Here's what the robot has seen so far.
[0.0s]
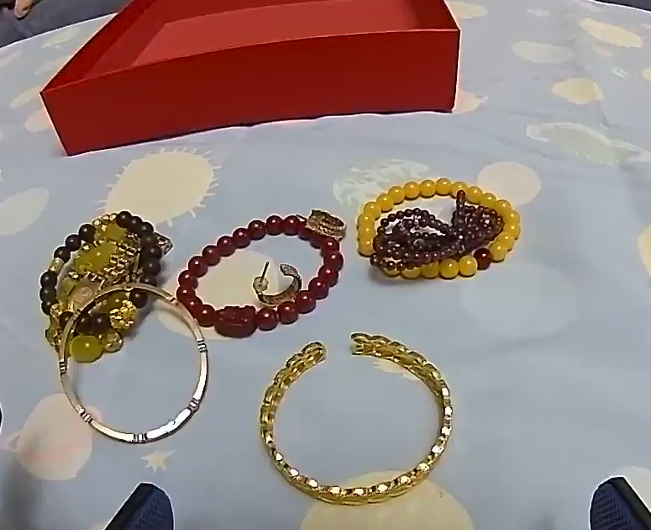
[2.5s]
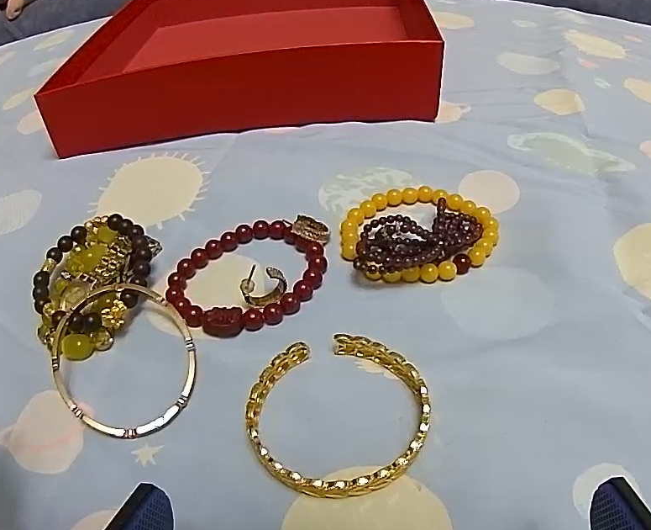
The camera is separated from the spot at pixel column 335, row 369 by 0.177 m.
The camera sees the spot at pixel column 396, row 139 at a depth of 0.278 m.
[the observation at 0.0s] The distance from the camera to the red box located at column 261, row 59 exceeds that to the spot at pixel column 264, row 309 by 0.075 m.
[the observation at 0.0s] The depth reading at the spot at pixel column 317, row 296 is 0.193 m.
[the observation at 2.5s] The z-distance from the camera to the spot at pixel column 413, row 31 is 0.364 m.
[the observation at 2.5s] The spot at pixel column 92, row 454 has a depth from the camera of 0.159 m.
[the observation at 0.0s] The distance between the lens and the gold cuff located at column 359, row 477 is 0.144 m.
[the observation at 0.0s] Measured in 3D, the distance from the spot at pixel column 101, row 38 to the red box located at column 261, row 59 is 0.165 m.
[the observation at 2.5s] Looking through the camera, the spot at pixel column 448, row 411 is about 0.162 m away.
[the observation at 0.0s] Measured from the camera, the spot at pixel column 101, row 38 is 0.337 m away.
